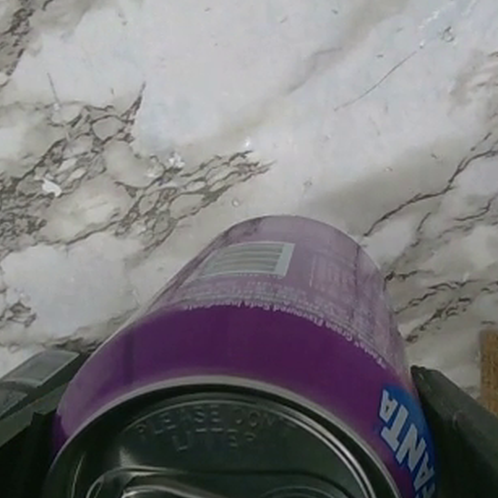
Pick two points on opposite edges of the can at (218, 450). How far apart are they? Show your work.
Physical size ~ 6.1 cm
Edges: (59, 450), (433, 450)
Apparent size = 433 - 59 = 374 px
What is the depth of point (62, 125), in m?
0.26
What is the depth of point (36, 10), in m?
0.25
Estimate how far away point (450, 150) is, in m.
0.24
